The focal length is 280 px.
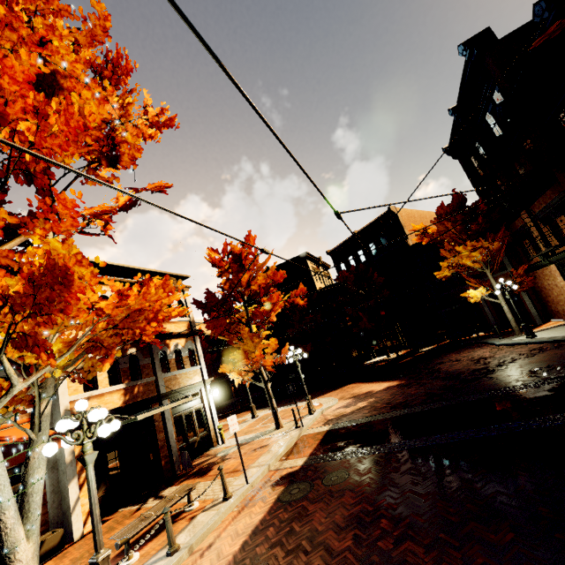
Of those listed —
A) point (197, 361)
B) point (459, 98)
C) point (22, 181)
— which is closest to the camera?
point (22, 181)

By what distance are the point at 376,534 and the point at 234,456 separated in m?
8.43

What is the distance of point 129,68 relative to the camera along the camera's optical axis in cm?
880

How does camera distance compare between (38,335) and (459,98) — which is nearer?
(38,335)

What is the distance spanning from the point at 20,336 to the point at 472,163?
27.4 metres

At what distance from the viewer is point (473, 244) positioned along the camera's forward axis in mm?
18422

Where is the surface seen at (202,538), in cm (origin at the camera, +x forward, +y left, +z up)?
(659, 186, -596)

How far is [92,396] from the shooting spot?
422 inches

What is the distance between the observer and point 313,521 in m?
5.96

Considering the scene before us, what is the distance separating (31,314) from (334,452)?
29.5 ft

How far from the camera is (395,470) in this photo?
6.90 meters

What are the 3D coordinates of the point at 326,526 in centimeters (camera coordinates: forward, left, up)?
(566, -88, -489)

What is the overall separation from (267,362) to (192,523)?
22.4ft

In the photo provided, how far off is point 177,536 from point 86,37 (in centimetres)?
1402

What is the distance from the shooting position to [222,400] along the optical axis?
3978cm

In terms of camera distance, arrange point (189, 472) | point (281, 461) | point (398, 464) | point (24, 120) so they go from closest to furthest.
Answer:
point (24, 120) < point (398, 464) < point (281, 461) < point (189, 472)

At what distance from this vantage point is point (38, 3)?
727 cm

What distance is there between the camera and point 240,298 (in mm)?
15242

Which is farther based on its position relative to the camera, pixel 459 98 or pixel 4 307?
pixel 459 98

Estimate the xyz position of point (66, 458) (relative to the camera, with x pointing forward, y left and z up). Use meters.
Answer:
(9.21, 7.04, -5.74)

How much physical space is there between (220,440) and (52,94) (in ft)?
50.9

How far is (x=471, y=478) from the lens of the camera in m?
5.70
